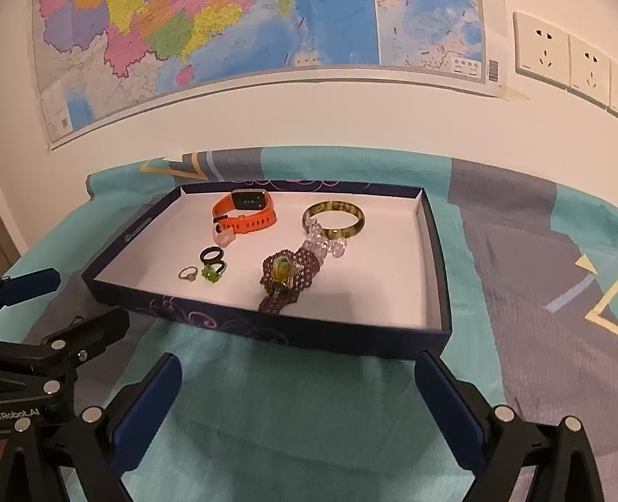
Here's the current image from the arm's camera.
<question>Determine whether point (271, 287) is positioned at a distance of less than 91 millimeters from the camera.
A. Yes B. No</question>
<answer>B.</answer>
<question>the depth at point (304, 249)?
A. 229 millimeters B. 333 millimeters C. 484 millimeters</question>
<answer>A.</answer>
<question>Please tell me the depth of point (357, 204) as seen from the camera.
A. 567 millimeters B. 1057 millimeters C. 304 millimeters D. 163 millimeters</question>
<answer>C.</answer>
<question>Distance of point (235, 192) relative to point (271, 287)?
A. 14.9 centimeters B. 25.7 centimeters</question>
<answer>A.</answer>
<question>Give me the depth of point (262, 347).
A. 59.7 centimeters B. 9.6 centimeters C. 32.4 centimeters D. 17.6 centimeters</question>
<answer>D.</answer>
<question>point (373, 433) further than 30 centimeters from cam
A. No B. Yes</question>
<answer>A.</answer>
